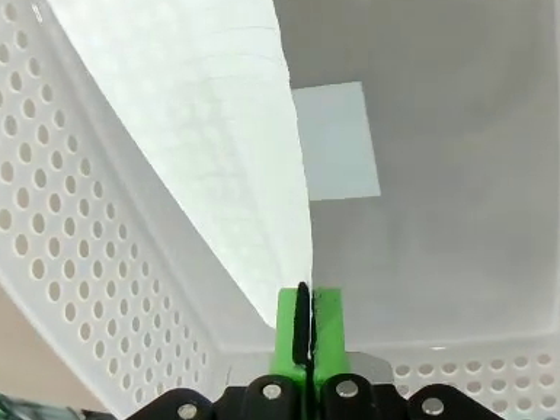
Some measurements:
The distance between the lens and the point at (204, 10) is 16.7cm.
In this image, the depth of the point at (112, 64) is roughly 18.9cm.
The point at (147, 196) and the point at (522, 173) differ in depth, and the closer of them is the point at (522, 173).
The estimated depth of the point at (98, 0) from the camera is 17.3cm.
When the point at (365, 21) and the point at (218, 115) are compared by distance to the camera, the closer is the point at (365, 21).
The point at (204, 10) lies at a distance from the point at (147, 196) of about 9.4cm.
